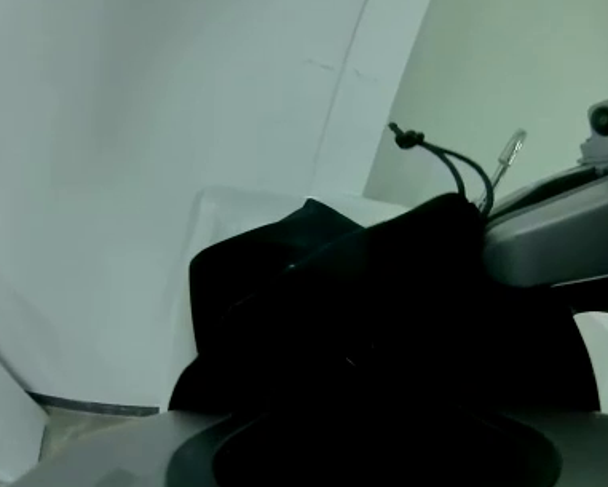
Question: From this vantage point, how far off is pixel [533, 230]? Tell me briefly.
Answer: 2.2in or so.

Question: what depth is pixel [385, 40] at
Answer in a sentence.
Answer: I'd estimate 11.6in.

Question: Estimate how far from the lens pixel [329, 122] is. Answer in a sentence.
Answer: It's about 13.9in away.

Question: How far into the scene is pixel [339, 176], counting from the camera? Tell me briefly.
Answer: About 15.8in.

Question: How far is pixel [374, 42] from where the picture was taken? Answer in a sentence.
Answer: That's 11.7in.

Question: What distance is pixel [206, 69] from the camera at? Tell me briefly.
Answer: Roughly 11.6in.

Question: Tell me how far into the scene pixel [479, 91] sits, measured from the camera. Answer in a sentence.
Answer: The camera is 18.5in from pixel [479, 91].

